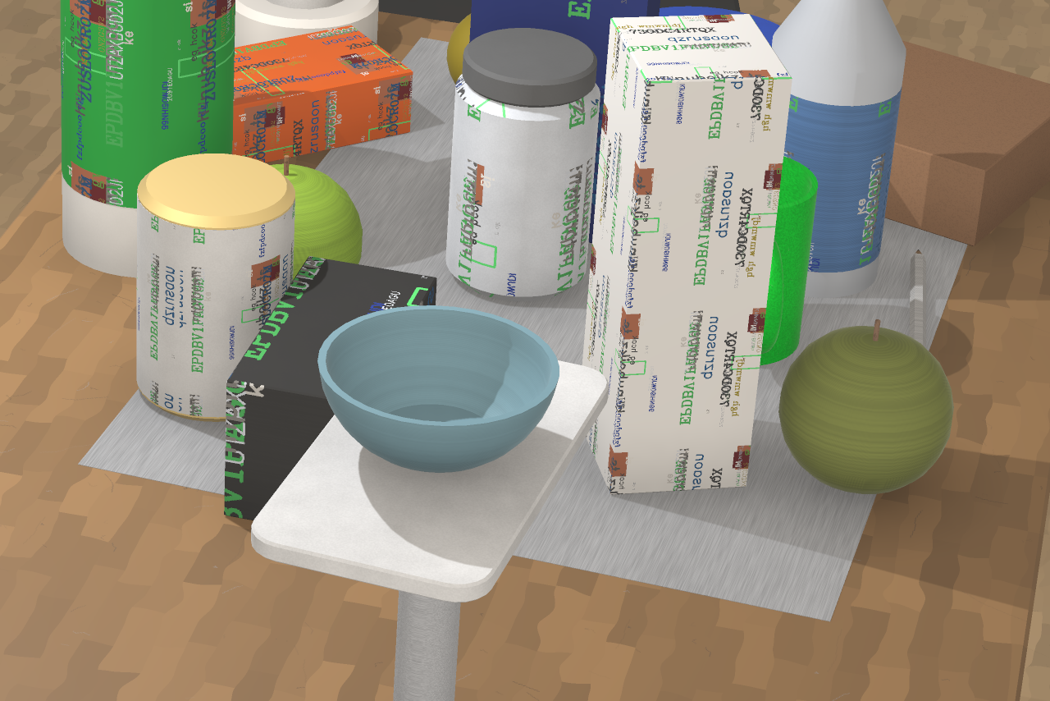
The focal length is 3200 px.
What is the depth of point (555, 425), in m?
1.249
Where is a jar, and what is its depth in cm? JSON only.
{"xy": [522, 164], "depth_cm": 160.4}
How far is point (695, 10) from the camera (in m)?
1.873
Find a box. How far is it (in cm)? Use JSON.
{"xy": [683, 248], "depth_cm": 143.2}
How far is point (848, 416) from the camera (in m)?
1.461
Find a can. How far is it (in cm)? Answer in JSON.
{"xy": [207, 274], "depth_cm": 148.2}
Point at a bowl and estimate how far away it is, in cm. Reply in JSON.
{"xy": [437, 385], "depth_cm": 125.3}
